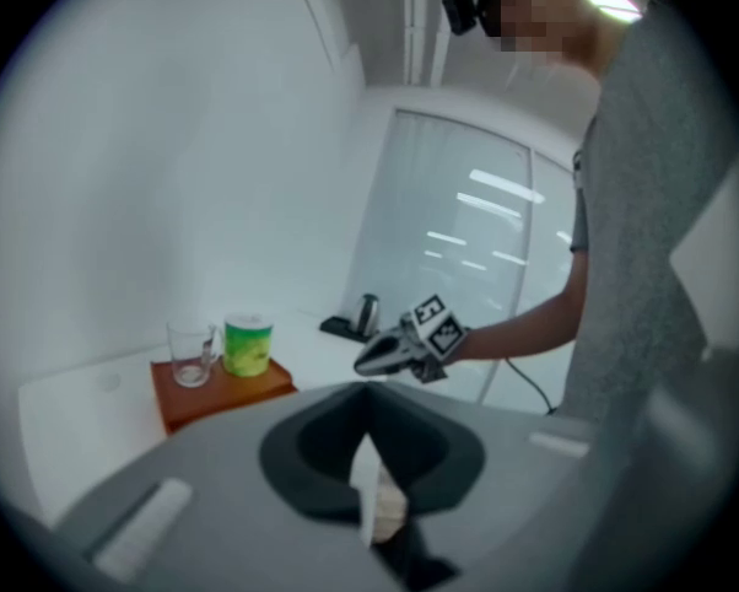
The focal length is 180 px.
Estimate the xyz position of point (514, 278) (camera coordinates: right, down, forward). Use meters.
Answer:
(0.956, -0.110, 1.037)

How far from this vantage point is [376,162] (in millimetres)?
1070

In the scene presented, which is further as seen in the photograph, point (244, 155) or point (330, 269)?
point (330, 269)

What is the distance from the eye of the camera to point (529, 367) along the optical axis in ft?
3.250

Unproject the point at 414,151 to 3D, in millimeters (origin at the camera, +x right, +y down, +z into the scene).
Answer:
(316, -993, 1058)

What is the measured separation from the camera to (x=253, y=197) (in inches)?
21.65

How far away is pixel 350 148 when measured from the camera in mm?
1077

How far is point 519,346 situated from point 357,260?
993mm

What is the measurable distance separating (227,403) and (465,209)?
1.388m

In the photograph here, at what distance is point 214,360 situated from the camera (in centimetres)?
29.0

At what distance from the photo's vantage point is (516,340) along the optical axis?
0.259 metres

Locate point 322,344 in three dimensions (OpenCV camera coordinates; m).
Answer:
(-0.197, 0.204, 0.747)

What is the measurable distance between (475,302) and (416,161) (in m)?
1.013

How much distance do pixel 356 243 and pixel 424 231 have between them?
43.0 cm

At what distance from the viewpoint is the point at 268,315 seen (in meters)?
0.826

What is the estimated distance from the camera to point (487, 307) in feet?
3.510

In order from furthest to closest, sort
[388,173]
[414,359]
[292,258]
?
[388,173] → [292,258] → [414,359]

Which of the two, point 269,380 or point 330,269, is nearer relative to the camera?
point 269,380

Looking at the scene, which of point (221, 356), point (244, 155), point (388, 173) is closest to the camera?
point (221, 356)

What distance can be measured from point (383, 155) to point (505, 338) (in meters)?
1.326

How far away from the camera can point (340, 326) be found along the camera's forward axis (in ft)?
3.123

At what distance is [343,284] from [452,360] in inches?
35.12

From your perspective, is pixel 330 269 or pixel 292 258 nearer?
pixel 292 258
